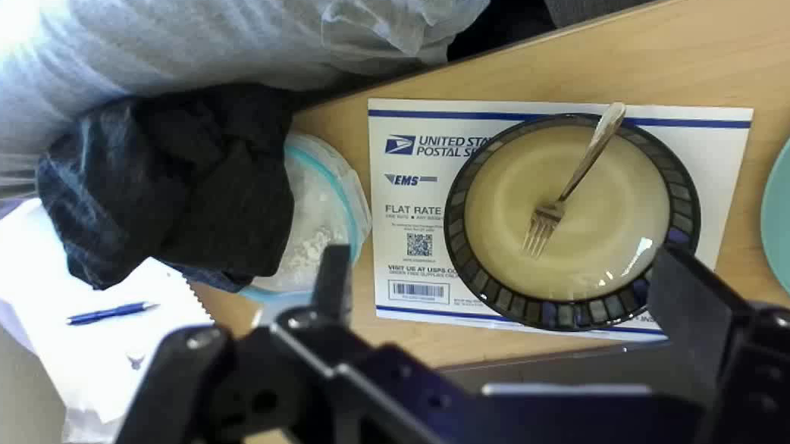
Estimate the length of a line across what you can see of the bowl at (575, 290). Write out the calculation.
Physical size ≈ 21.1 cm
Edge pixels: (492, 309), (644, 130)
Size in pixels = √((644 − 492)² + (309 − 130)²) = 235 px
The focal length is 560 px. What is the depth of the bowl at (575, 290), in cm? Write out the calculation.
Depth = focal length × physical size ÷ size in pixels = 560 × 21.1 ÷ 235 = 50.3 cm
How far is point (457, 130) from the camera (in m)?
0.498
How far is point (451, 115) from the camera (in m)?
0.493
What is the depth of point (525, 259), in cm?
53.7
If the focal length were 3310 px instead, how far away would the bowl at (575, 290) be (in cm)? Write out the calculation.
Depth = focal length × physical size ÷ size in pixels = 3310 × 21.1 ÷ 235 = 297.2 cm
